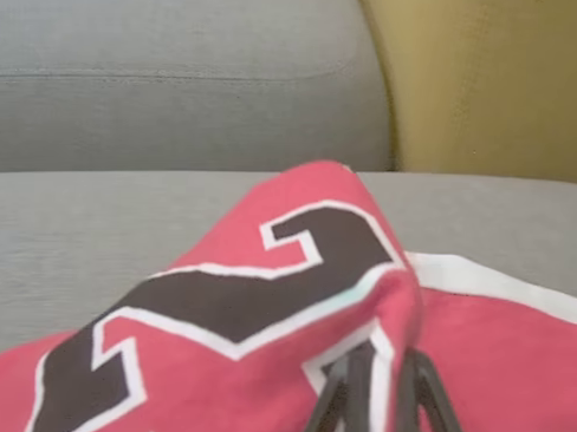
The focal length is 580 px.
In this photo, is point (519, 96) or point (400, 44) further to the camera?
point (400, 44)

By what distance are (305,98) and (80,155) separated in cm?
18.4

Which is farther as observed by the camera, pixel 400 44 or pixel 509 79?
pixel 400 44

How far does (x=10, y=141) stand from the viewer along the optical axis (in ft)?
1.59

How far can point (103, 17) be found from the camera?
53.7 centimetres

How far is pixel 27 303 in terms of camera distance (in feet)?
0.86

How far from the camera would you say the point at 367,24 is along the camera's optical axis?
644 millimetres

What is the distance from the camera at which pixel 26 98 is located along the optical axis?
48.4cm

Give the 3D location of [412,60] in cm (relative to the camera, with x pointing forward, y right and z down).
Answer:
(49.8, 10.3, -12.6)

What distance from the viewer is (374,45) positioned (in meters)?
0.61

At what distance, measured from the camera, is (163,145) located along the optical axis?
19.46 inches

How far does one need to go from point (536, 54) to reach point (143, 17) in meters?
0.32

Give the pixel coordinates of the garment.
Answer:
(187, 420)

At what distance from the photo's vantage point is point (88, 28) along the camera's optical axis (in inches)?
20.67

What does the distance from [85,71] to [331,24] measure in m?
0.23

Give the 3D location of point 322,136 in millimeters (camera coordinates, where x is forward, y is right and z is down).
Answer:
(519, 30, -67)
